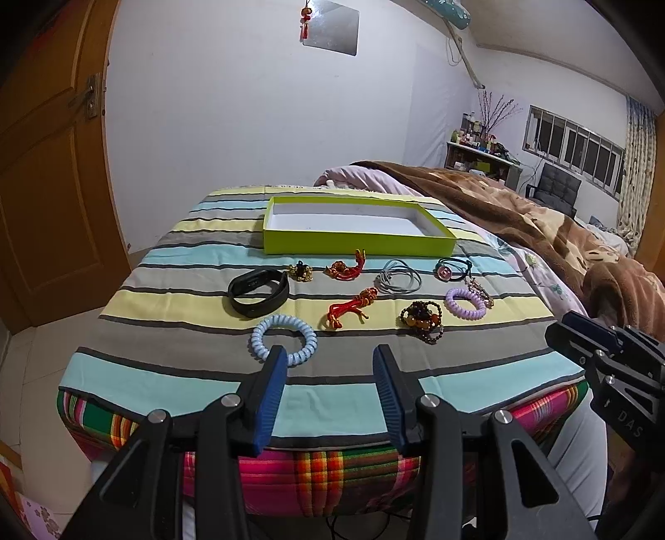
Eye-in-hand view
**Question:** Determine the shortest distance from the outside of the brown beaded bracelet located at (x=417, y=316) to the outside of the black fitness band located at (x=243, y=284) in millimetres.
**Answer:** 113

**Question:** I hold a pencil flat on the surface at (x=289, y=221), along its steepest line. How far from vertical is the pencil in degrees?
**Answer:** 89

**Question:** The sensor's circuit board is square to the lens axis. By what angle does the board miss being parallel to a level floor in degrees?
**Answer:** 57

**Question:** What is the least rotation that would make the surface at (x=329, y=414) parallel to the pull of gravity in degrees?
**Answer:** 90

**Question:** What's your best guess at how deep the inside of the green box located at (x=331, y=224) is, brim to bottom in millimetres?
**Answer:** 31

